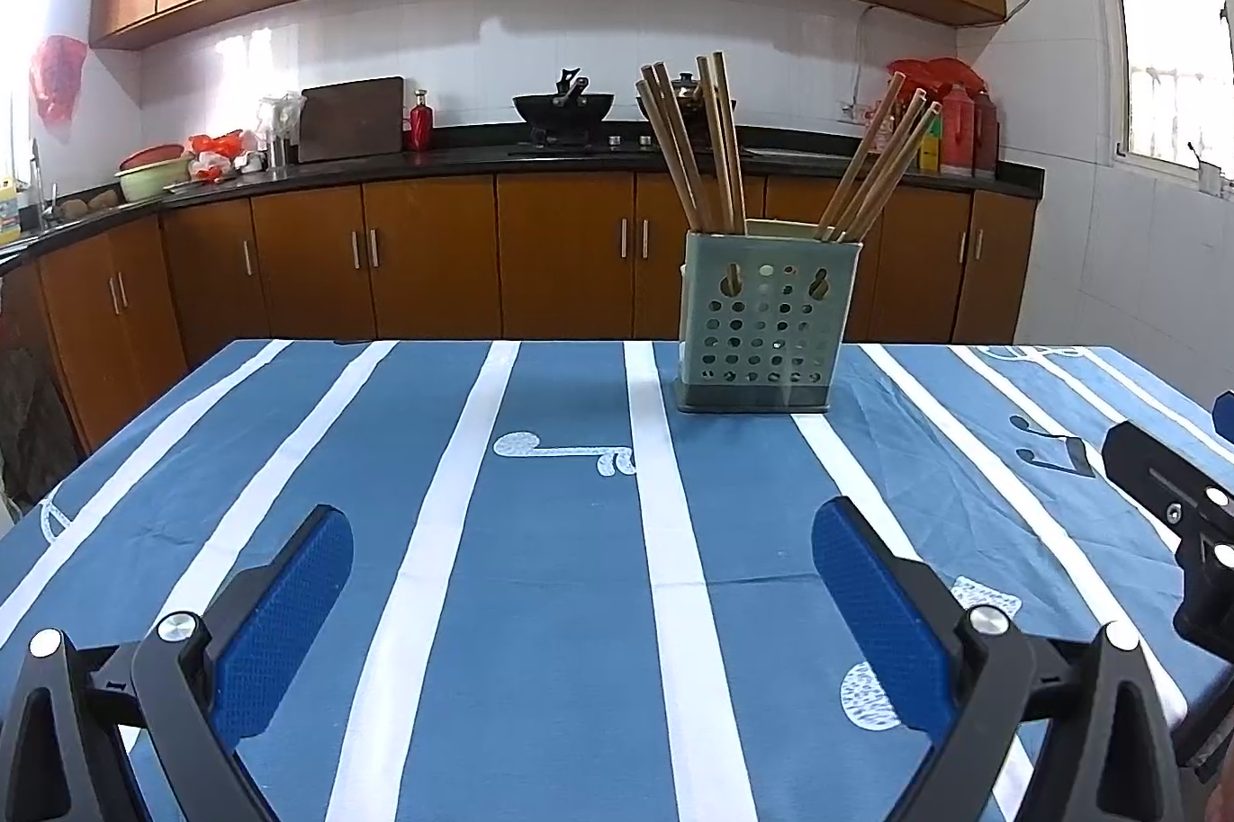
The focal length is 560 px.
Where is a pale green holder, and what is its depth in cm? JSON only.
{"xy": [767, 292], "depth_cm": 39.1}
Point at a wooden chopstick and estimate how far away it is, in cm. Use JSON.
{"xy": [647, 89], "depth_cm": 31.6}
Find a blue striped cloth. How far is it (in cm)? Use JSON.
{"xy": [582, 685], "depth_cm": 20.5}
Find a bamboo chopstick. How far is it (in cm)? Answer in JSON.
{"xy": [872, 207], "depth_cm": 35.3}
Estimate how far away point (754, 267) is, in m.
0.383
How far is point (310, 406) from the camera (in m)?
0.431
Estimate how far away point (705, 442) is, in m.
0.392
